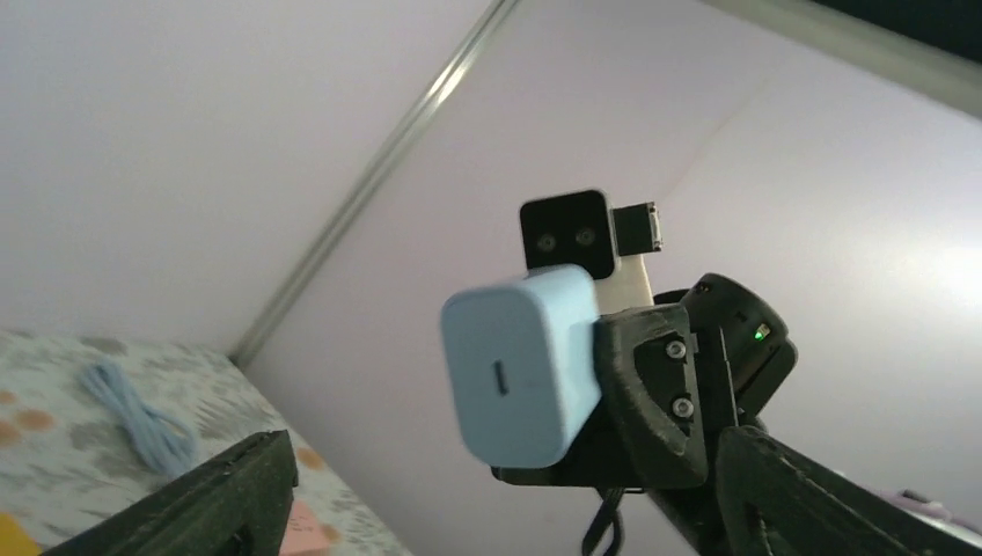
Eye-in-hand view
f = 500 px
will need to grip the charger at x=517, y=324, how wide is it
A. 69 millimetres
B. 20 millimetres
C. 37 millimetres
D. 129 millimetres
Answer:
C. 37 millimetres
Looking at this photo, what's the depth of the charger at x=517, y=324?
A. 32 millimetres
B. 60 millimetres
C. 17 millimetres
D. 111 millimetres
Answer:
D. 111 millimetres
